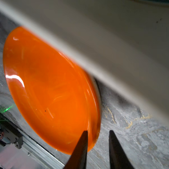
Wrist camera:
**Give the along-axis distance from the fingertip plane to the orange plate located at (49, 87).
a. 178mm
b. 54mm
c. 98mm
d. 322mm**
b

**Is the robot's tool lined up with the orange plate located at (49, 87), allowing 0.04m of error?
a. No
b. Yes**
a

